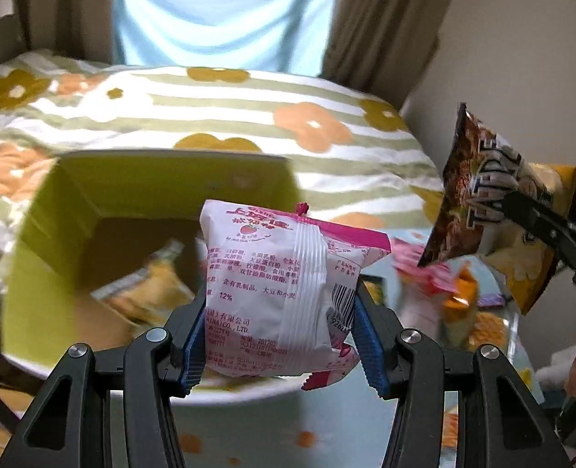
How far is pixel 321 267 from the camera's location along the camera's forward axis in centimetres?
10.2

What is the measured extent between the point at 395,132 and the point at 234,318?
1202 millimetres

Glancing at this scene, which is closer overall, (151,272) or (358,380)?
(151,272)

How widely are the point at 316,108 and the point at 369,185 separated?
415 mm

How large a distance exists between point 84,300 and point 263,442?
0.28 metres

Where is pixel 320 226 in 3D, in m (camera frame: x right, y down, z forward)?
(0.014, -0.003, 0.118)

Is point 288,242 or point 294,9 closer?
point 288,242

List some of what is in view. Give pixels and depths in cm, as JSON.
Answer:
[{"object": "bed", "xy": [203, 115], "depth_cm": 85.1}, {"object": "open yellow-green box", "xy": [53, 224], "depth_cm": 25.3}]

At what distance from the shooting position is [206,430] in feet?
0.83

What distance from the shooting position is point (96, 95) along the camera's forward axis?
29.53 inches

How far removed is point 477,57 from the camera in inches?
32.57

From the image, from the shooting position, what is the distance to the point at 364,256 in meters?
0.12

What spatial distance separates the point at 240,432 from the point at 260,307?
0.27 meters

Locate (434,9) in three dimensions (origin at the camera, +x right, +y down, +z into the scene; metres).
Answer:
(0.748, -1.102, 0.913)

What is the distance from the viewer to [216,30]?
1101mm

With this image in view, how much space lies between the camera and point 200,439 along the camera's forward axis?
246 millimetres

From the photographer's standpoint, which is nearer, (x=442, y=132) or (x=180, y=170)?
(x=180, y=170)

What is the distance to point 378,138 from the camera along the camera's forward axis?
1.04 meters
